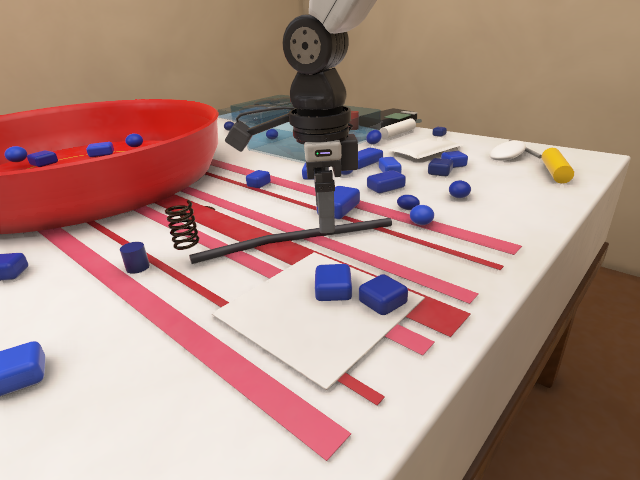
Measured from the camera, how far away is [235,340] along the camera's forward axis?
509 millimetres

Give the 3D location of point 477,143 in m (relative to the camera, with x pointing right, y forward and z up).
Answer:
(0.444, 1.186, 0.272)

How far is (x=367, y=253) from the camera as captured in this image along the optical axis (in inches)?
26.39

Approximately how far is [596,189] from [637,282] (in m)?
1.276

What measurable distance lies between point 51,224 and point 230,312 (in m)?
0.482

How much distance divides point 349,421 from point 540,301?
0.404m

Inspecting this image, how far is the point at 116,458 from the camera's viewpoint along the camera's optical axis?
1.241 feet

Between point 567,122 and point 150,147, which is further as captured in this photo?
point 567,122

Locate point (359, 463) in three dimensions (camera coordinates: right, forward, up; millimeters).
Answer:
(34, 363, -193)

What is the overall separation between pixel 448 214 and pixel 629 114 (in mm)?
1370

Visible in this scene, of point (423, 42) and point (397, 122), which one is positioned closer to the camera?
point (397, 122)

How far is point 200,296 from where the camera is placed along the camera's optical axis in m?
0.594

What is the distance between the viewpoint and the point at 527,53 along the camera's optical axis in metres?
1.801

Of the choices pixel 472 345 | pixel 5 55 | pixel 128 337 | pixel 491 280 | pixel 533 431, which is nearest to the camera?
pixel 472 345

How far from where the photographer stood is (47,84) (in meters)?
1.647

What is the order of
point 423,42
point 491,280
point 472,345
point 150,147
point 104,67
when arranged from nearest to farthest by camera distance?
point 472,345, point 491,280, point 150,147, point 104,67, point 423,42

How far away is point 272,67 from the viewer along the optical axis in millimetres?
2440

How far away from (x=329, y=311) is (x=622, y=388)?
4.195ft

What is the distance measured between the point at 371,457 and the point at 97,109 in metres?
1.354

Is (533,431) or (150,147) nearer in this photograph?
(150,147)

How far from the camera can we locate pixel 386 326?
50.9 cm

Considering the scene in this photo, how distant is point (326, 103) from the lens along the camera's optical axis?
17.36 inches

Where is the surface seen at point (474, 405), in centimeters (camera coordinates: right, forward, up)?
(18.6, 50.7, -19.9)
